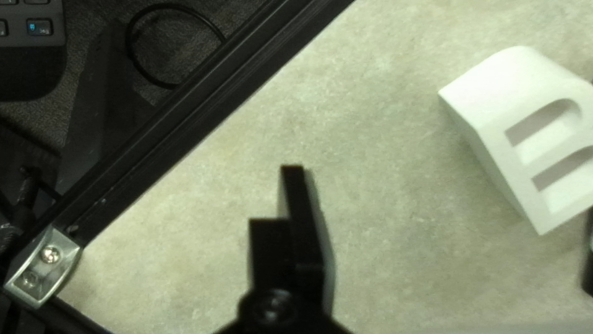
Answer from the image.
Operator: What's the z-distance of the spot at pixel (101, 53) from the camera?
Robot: 109.7 cm
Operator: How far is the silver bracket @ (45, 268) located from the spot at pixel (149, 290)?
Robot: 5.1 cm
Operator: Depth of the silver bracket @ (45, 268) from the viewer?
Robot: 29.9 cm
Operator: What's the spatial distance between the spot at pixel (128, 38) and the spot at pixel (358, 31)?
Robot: 102.3 cm
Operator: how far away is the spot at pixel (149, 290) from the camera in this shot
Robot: 31.6 cm
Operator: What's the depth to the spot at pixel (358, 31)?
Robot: 27.6 cm
